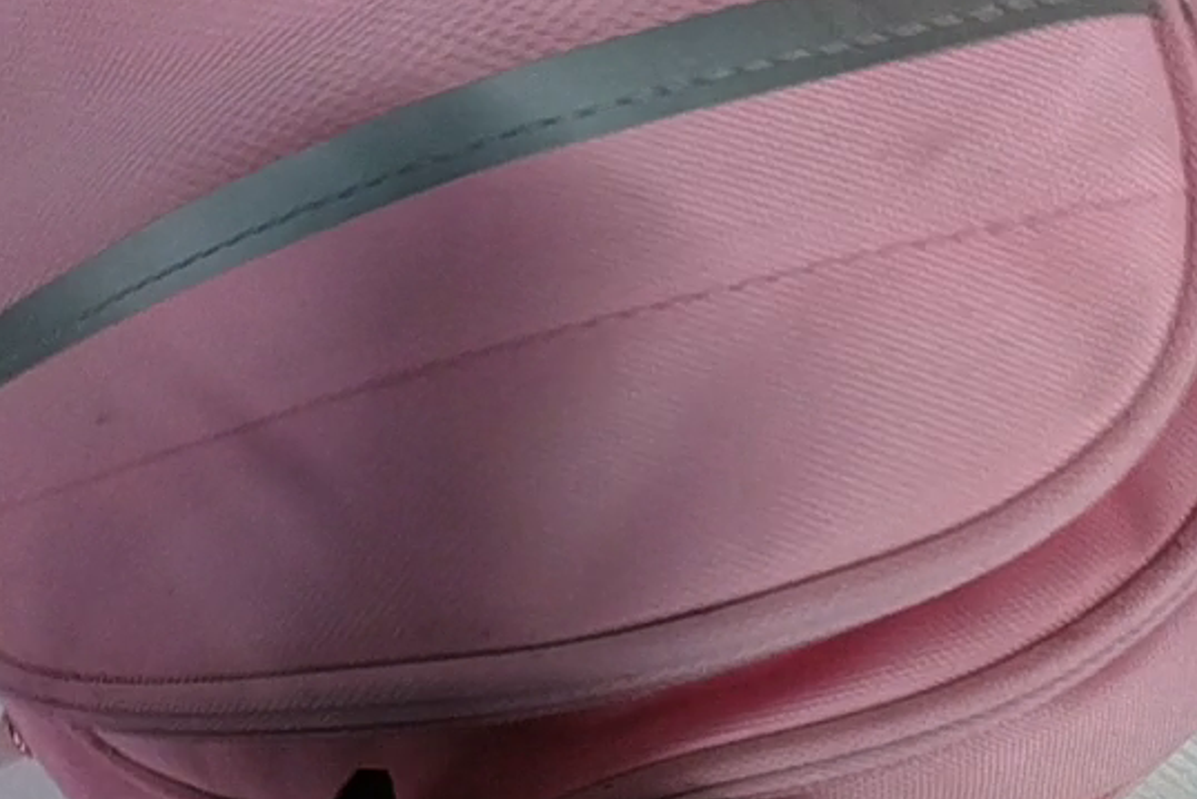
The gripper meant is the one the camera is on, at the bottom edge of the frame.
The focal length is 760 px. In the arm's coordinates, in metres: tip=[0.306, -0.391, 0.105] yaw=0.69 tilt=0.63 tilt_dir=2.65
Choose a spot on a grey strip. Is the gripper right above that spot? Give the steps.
Grey strip: pixel (721, 58)
Where the gripper would land: (544, 796)
Gap right in the picture ≈ 0.028 m
Gap up in the picture ≈ 0.090 m
Picture right, in the arm's axes = (cos(yaw), sin(yaw)) = (cos(0.69), sin(0.69)) = (0.771, 0.637)
Picture up, in the arm's axes = (-sin(yaw), cos(yaw)) = (-0.637, 0.771)
Move = gap right · picture right + gap up · picture up = 0.028 · (0.771, 0.637) + 0.090 · (-0.637, 0.771) = (-0.036, 0.087) m
Goal = tip + move = (0.306, -0.391) + (-0.036, 0.087) = (0.270, -0.304) m
Length of the move = √((-0.036)² + 0.087²) = 0.094 m
Lined up (within 0.02 m)? 0.094 ≥ 0.02, so no
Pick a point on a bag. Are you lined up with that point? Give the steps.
Bag: pixel (592, 366)
Where the gripper would land: (544, 796)
Gap right in the picture ≈ 0.010 m
Gap up in the picture ≈ 0.056 m
Picture right, in the arm's axes = (cos(yaw), sin(yaw)) = (cos(0.69), sin(0.69)) = (0.771, 0.637)
Picture up, in the arm's axes = (-sin(yaw), cos(yaw)) = (-0.637, 0.771)
Move = gap right · picture right + gap up · picture up = 0.010 · (0.771, 0.637) + 0.056 · (-0.637, 0.771) = (-0.028, 0.050) m
Goal = tip + move = (0.306, -0.391) + (-0.028, 0.050) = (0.278, -0.341) m
Length of the move = √((-0.028)² + 0.050²) = 0.057 m
Lined up (within 0.02 m)? 0.057 ≥ 0.02, so no
